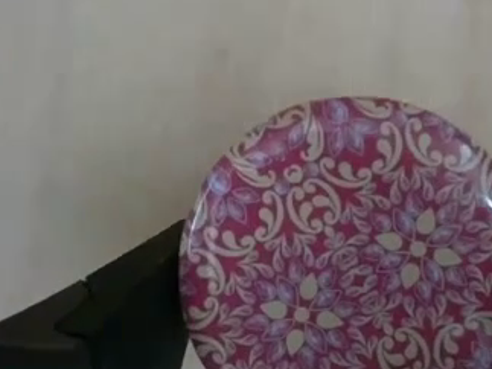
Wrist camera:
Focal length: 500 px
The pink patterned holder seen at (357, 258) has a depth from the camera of 8.2 cm.
